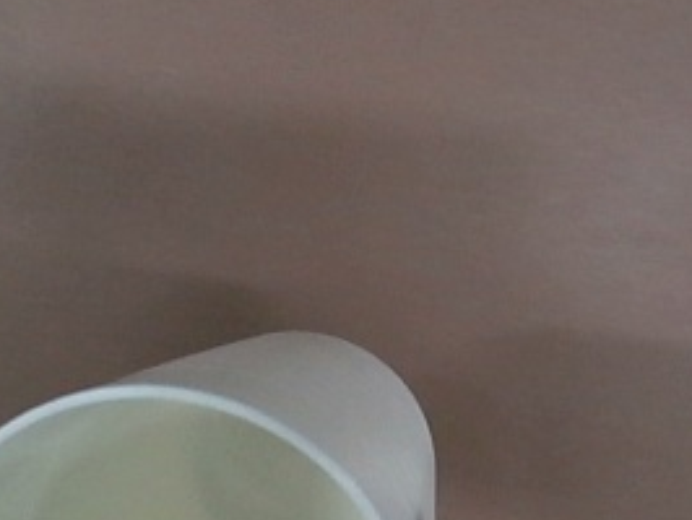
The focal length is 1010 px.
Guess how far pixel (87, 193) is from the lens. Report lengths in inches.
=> 12.0
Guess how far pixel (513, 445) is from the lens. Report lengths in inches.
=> 11.5
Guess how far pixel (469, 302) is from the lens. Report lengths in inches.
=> 11.5
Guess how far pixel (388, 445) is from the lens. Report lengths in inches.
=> 6.9
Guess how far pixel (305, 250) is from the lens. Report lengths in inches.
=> 11.7
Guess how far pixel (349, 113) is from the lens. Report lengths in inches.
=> 11.5
